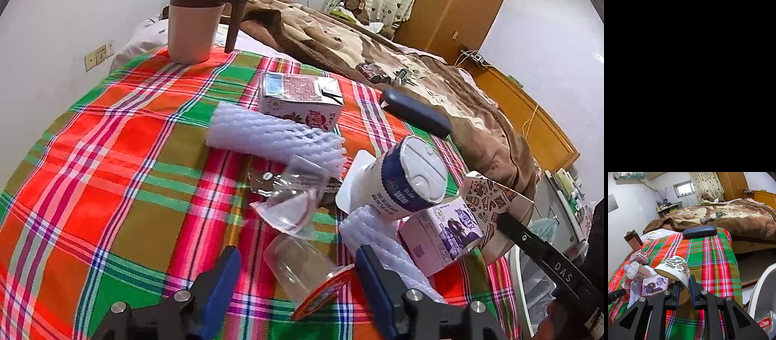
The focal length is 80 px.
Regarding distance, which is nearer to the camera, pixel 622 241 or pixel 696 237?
pixel 696 237

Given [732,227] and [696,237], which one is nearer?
[696,237]

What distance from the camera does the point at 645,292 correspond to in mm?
129

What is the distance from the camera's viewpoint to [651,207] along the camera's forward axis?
1.740m

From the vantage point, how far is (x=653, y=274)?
188mm

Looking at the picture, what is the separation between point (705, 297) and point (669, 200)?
9.478ft

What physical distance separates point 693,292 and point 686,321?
0.081 metres

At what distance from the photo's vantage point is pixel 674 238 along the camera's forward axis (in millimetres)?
371

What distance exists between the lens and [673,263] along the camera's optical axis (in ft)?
0.372

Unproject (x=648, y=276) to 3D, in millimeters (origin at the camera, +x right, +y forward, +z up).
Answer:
(-107, 174, -52)

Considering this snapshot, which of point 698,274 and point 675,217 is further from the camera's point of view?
point 675,217

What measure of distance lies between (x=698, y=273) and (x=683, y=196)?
2.732 metres

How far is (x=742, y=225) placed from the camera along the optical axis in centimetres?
44.3

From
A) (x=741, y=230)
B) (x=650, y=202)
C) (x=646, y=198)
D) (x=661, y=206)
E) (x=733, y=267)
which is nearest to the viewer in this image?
(x=733, y=267)

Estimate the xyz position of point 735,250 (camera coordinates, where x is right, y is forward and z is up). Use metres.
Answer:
(0.337, 0.550, 0.042)

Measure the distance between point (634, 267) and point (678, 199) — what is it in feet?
8.986

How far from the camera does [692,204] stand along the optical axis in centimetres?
221.0

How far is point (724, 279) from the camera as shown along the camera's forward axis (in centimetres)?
15.1

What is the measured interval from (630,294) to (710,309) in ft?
0.601

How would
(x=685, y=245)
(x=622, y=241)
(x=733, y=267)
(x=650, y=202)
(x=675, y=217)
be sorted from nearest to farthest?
(x=733, y=267) < (x=685, y=245) < (x=675, y=217) < (x=622, y=241) < (x=650, y=202)

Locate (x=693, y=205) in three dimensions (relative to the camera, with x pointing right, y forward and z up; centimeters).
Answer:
(11.0, 223.8, 164.6)

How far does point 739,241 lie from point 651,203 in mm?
2411

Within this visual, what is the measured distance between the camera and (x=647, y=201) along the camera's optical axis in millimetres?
1572
